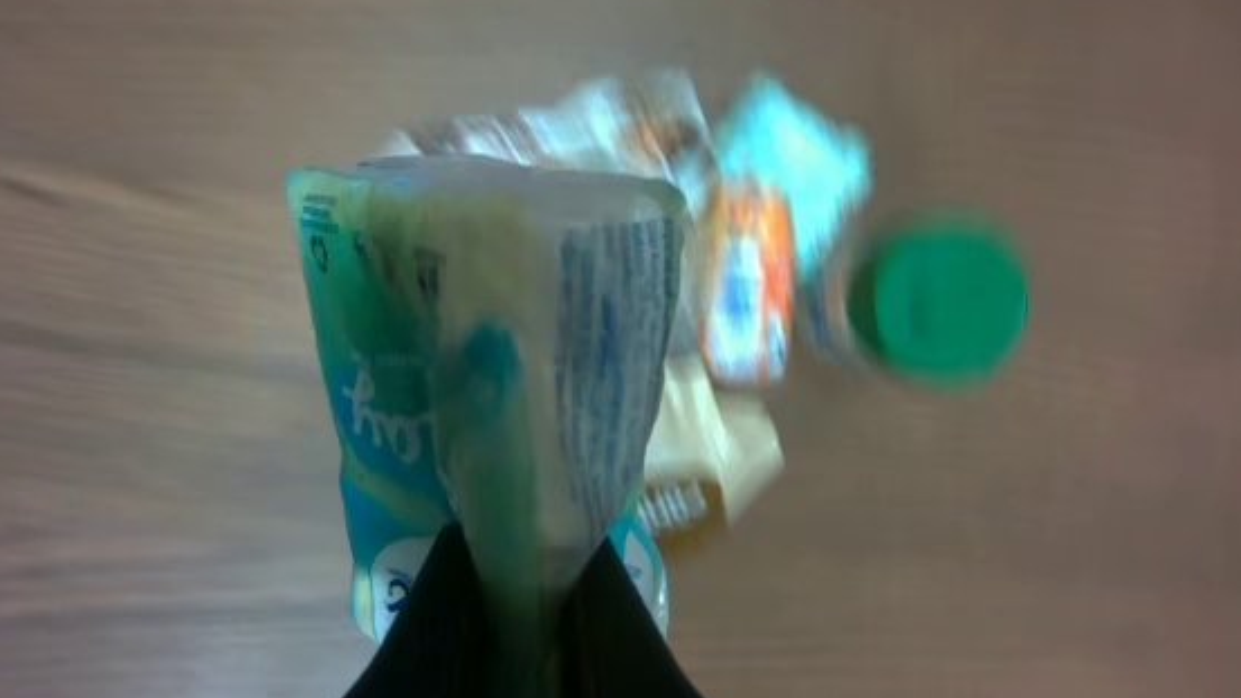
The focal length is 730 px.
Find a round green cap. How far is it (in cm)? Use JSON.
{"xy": [941, 283], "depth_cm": 27.7}
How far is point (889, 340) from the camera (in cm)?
27.7
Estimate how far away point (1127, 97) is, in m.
0.374
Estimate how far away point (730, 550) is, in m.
0.362
